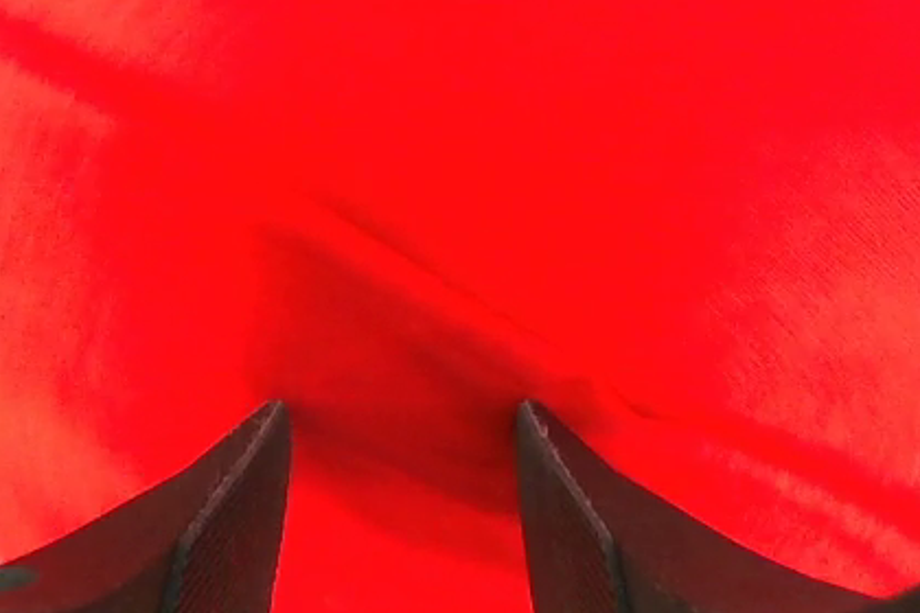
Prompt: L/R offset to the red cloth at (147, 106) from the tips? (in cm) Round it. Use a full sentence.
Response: The side offset from the fingertips to the red cloth at (147, 106) works out to 4 centimeters to the left.

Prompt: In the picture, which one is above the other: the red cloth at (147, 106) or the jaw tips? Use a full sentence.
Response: The red cloth at (147, 106) appears above the jaw tips in the picture.

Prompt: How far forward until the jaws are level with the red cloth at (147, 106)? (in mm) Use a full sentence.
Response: In the gripper's forward direction, the gap from the tips to the red cloth at (147, 106) measures 29 millimeters.

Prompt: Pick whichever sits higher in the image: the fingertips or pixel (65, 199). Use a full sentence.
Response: Pixel (65, 199) is higher in the image.

